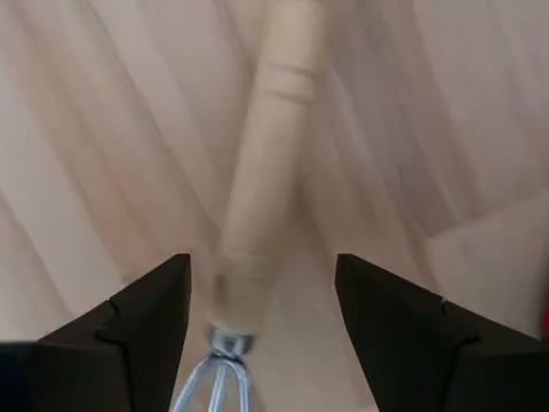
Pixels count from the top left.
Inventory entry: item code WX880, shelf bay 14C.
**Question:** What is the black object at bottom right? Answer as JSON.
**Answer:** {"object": "gripper finger"}

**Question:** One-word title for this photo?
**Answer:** Gripping

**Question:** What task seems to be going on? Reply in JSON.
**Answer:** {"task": "positioning a gripper around a tool, perhaps to pick it up"}

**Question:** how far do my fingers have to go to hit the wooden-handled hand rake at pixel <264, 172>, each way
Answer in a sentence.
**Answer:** Using the gripper's own axes, the move from the fingertips to the wooden-handled hand rake at pixel <264, 172> is 1 millimeter to the left, 30 millimeters up and 2 millimeters forward.

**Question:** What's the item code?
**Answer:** The item code is WX880.

